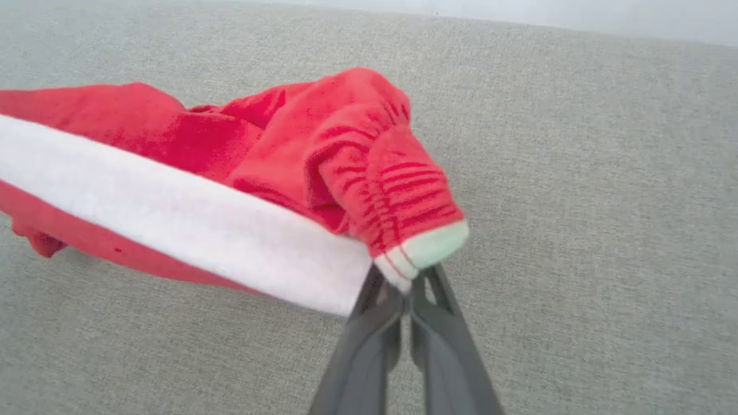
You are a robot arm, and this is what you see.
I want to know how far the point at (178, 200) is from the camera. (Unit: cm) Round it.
13 centimeters
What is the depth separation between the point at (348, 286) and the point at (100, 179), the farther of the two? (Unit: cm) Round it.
2 centimeters
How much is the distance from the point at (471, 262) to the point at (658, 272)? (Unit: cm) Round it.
10 centimeters
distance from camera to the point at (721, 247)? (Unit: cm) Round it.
20 centimeters
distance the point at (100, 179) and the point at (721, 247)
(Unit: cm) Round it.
30 centimeters
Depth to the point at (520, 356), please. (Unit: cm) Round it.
19 centimeters
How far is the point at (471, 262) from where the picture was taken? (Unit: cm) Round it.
22 centimeters
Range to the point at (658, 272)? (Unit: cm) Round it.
20 centimeters
